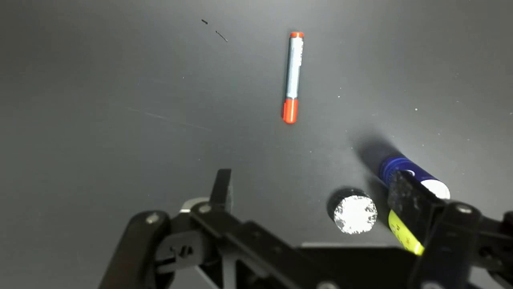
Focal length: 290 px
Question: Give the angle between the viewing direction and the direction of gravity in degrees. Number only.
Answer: 17

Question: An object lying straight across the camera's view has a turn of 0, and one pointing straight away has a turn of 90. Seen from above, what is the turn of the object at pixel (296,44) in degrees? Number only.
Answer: 86

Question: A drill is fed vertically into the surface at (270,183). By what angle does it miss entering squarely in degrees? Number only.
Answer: 0

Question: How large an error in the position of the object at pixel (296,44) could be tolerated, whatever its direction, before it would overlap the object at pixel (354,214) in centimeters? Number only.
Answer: 15.2

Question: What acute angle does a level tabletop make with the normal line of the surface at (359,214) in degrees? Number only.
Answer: 87

